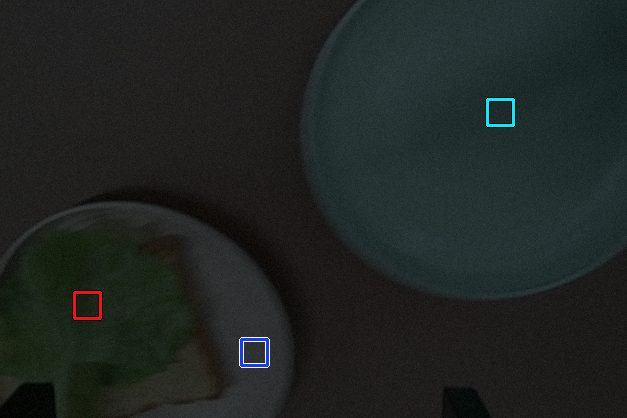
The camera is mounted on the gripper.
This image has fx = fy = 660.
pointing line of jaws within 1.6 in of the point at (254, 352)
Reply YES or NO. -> NO.
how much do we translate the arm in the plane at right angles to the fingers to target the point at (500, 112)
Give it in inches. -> Right by 4.9 in / up by 2.5 in.
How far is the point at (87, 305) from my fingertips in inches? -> 9.9 in.
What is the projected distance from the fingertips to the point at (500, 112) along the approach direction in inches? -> 8.1 in.
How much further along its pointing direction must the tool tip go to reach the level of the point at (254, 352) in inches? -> 10.1 in.
